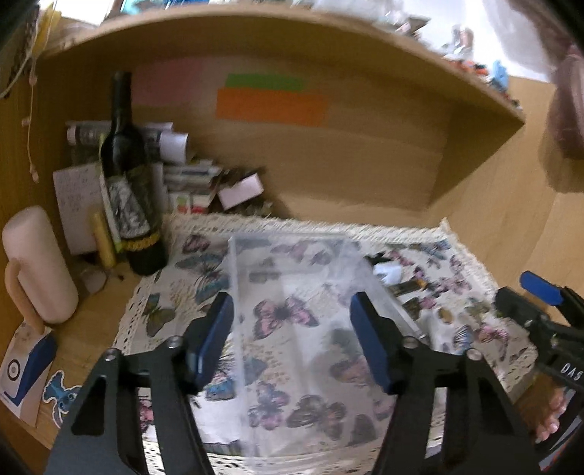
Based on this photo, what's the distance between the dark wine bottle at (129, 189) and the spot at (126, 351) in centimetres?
Roughly 19.1 cm.
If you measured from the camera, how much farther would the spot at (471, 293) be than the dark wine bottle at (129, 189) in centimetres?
Roughly 10.2 cm.
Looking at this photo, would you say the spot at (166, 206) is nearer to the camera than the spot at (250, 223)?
Yes.
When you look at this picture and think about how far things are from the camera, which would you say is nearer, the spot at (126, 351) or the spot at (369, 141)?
The spot at (126, 351).
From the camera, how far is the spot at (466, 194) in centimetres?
Roughly 40.0 cm.
